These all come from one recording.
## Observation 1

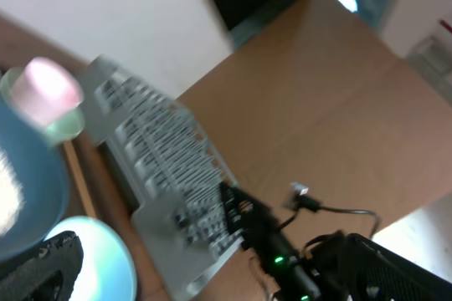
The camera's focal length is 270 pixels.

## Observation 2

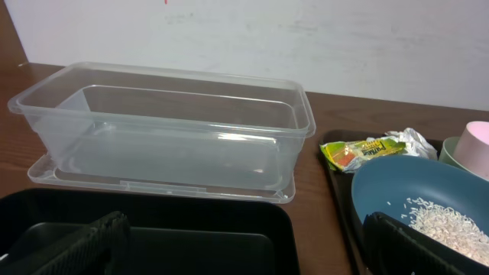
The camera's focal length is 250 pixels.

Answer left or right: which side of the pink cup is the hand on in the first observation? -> right
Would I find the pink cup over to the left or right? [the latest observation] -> right
